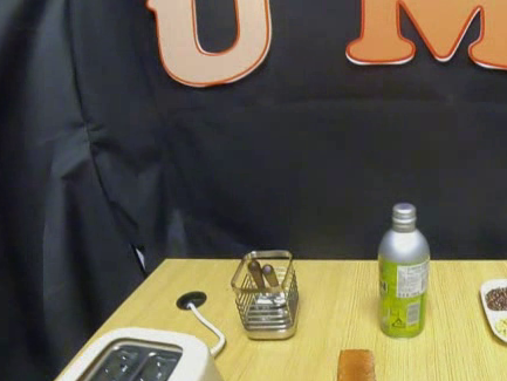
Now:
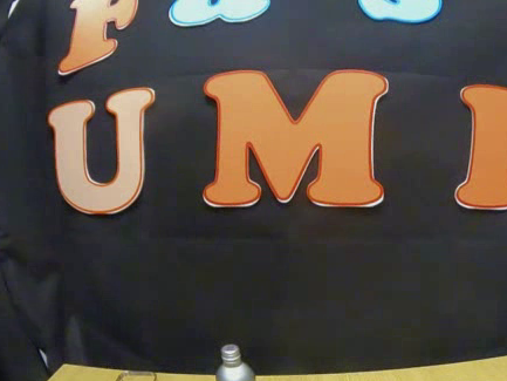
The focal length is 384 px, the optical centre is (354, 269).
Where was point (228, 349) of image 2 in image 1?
[402, 209]
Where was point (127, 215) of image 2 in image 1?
[249, 82]
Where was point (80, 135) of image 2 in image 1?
[187, 10]
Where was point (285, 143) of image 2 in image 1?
[441, 3]
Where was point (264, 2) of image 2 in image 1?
out of view
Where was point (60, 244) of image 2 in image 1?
[163, 130]
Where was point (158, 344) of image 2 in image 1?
[283, 231]
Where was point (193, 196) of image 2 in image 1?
[332, 56]
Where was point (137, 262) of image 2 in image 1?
[262, 135]
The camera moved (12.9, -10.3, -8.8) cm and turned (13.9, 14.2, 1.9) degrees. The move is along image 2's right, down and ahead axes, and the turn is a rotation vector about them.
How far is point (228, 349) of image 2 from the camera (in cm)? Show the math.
Same point in image 1: (402, 209)
Lens distortion: too large to triangulate
Estimated depth ≈ 52.4 cm
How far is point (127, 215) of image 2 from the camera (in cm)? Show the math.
Same point in image 1: (249, 82)
Lens distortion: too large to triangulate
Estimated depth ≈ 73.0 cm
